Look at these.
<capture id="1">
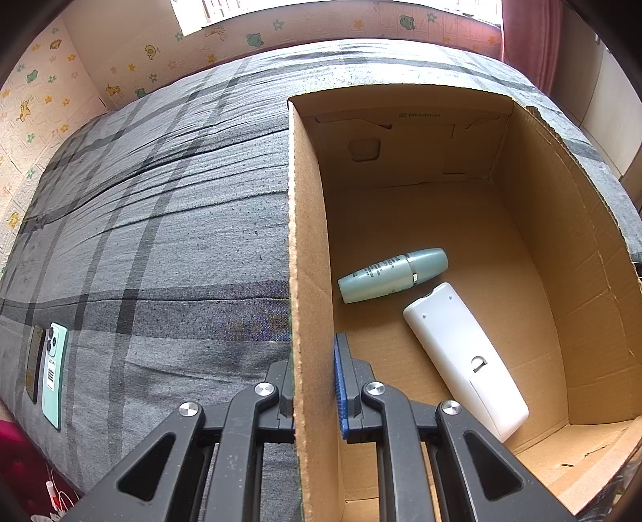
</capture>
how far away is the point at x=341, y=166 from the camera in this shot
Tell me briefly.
I'd estimate 8.7 inches.
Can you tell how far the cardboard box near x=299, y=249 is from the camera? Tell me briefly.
I'd estimate 3.8 inches.
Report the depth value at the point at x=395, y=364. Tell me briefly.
It's about 6.6 inches away.
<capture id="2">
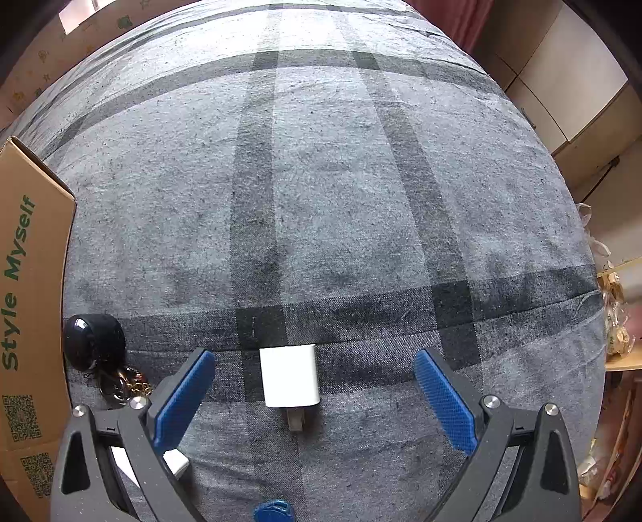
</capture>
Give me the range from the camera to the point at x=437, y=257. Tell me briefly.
The camera is 5.6 inches from the point at x=437, y=257.
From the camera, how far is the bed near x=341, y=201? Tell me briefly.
It's about 5.9 inches away.
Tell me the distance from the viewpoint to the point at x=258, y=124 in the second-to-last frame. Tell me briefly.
Its depth is about 13.6 inches.
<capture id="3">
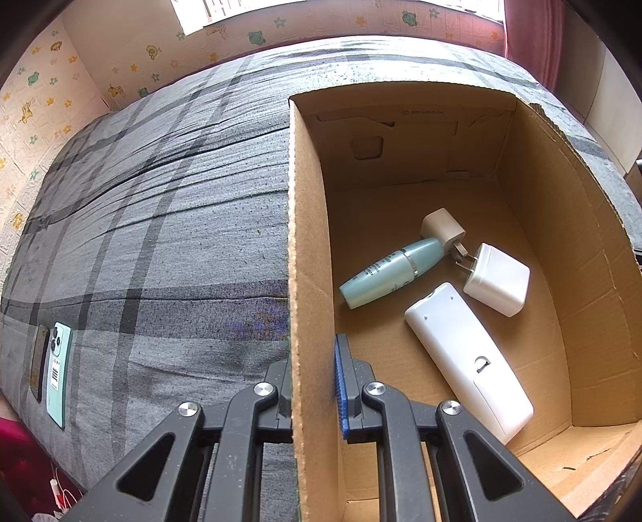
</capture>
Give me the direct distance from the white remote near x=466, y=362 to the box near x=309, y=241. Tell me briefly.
~5.2 inches
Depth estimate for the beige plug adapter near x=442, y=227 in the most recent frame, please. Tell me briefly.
7.0 inches or so.
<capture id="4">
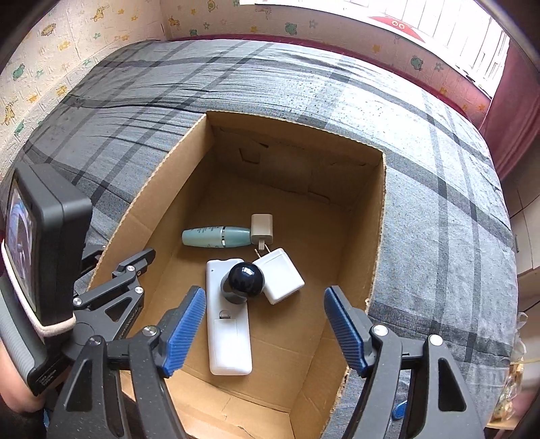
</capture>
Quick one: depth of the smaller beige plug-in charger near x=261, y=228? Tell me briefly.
9.6 inches, roughly.
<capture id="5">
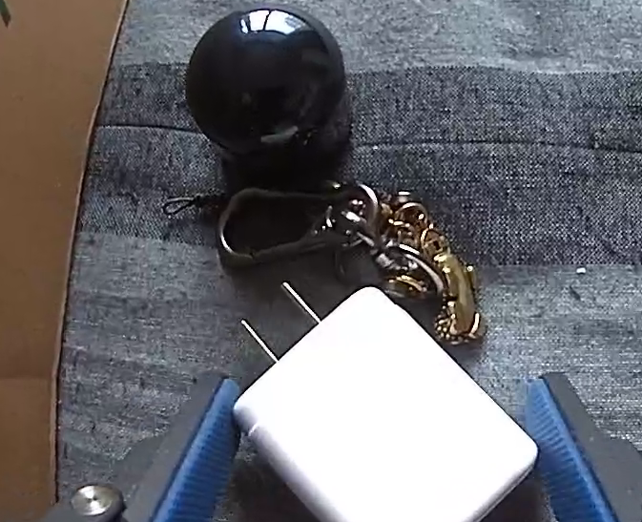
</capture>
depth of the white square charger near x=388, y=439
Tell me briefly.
4.3 inches.
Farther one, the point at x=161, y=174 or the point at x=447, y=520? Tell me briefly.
The farther one is the point at x=161, y=174.
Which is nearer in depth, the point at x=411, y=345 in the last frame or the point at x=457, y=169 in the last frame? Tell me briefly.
Closer: the point at x=411, y=345 in the last frame
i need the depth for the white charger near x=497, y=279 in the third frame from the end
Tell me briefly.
About 5.9 inches from the camera.
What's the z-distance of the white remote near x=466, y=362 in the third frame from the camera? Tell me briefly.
Depth: 5.5 inches.
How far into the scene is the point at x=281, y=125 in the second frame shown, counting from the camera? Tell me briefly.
It's 6.6 inches away.
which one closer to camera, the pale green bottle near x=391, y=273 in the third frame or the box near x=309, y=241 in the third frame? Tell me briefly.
The box sits closer.
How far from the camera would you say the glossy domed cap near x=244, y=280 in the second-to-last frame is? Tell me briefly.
About 7.6 inches.
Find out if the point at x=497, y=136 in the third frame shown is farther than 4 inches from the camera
Yes
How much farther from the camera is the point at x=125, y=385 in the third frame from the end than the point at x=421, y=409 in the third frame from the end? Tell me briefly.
The point at x=125, y=385 in the third frame from the end is 4.4 inches farther back.
